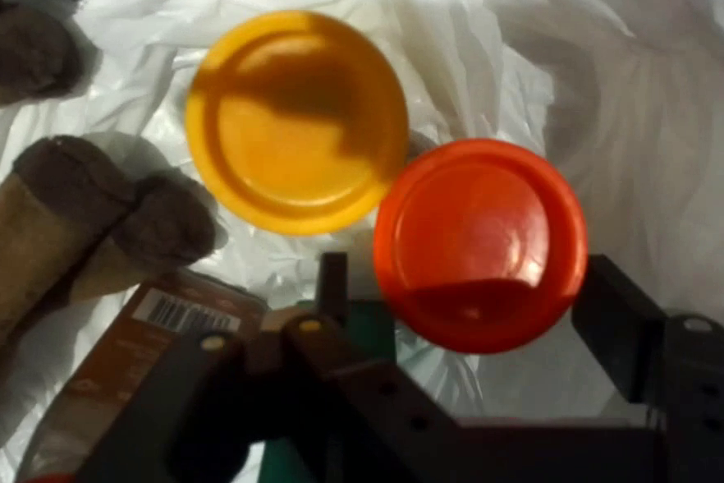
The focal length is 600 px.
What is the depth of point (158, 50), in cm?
17.8
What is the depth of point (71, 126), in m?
0.19
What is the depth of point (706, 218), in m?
0.14
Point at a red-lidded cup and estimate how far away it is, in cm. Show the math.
Location: (478, 233)
Endpoints: (480, 139), (480, 354)
Size in pixels = 354 - 139 = 215 px
True size ≈ 5.1 cm
Depth = focal length * true size / size in pixels = 600 * 5.1 / 215 = 14.2 cm
